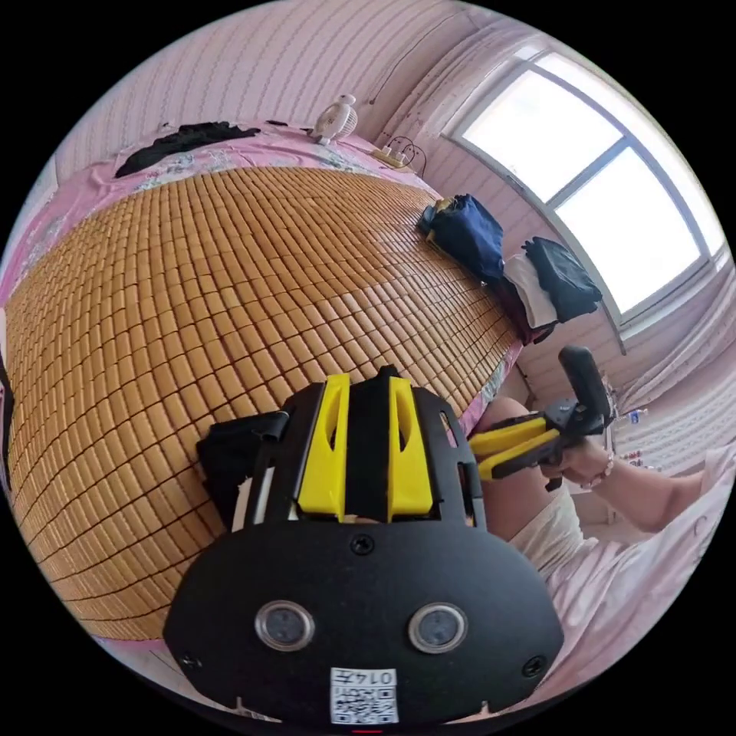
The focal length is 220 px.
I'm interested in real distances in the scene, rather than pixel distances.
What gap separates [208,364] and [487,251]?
0.97 m

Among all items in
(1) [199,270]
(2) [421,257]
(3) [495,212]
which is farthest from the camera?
(3) [495,212]

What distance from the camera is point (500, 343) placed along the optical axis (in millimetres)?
697

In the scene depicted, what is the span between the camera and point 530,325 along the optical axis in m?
0.70

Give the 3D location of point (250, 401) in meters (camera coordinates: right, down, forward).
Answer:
(-0.179, 0.039, 0.294)

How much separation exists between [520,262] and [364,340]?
0.76 metres

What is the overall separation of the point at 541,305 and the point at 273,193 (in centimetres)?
103.7

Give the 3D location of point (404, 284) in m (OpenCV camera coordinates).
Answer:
(0.096, -0.253, 0.563)

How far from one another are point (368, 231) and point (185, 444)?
0.73 metres

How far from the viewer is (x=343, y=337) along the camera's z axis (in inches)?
16.29

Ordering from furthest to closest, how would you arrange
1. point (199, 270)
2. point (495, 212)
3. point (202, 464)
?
point (495, 212) → point (199, 270) → point (202, 464)

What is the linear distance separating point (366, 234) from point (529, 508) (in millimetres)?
851

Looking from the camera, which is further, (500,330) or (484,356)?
(500,330)

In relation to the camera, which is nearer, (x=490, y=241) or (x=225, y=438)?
(x=225, y=438)

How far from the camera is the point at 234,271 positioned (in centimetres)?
36.0

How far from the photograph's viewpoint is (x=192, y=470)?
221 mm

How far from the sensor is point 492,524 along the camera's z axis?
0.37 m

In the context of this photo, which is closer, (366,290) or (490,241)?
(366,290)

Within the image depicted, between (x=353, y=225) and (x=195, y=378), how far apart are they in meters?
0.61

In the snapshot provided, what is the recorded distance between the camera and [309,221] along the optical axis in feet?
1.68

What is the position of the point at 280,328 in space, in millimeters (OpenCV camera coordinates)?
(-158, -84, 361)

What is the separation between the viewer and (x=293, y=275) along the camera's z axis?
0.42 meters

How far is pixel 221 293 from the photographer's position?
0.33m
